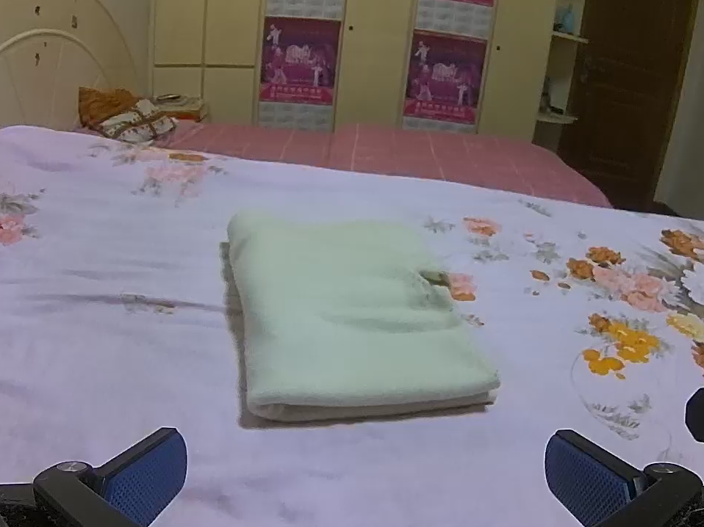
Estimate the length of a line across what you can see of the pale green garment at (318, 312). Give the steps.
True size ≈ 17.3 cm
Endpoints: (243, 318), (454, 303)
Size in pixels = √((454 − 243)² + (318 − 303)²) = 212 px
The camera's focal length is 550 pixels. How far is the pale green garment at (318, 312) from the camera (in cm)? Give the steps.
Depth = focal length × true size / size in pixels = 550 × 17.3 / 212 = 44.9 cm
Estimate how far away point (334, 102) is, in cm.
270.2
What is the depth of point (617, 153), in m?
3.388
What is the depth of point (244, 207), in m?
0.649
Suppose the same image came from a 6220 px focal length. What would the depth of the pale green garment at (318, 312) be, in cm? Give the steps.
Depth = focal length × true size / size in pixels = 6220 × 17.3 / 212 = 507.6 cm
